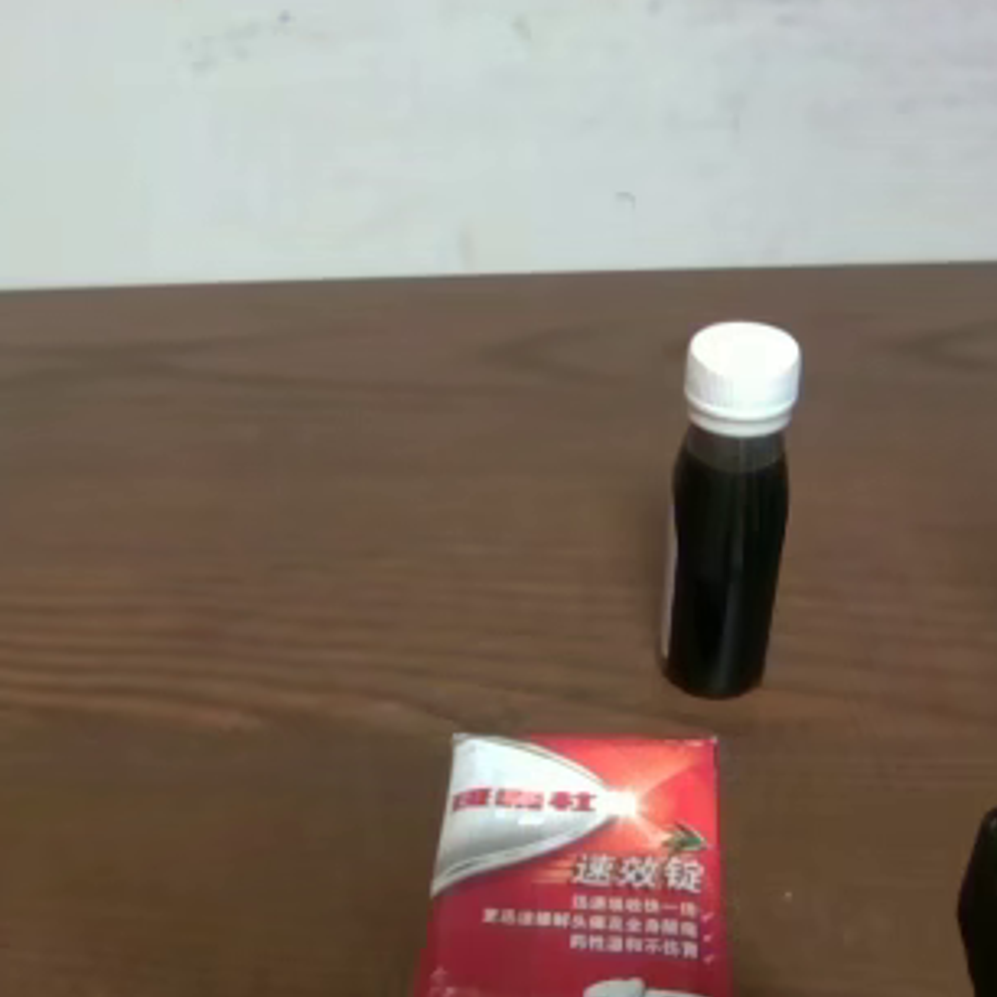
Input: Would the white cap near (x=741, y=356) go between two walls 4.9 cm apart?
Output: Yes.
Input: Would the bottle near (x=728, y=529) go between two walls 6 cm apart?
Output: Yes.
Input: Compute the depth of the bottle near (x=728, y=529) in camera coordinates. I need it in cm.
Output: 29.8 cm.
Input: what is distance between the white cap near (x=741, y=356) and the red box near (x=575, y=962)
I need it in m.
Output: 0.155 m.
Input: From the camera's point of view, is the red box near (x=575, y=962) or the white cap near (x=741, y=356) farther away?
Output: The white cap.
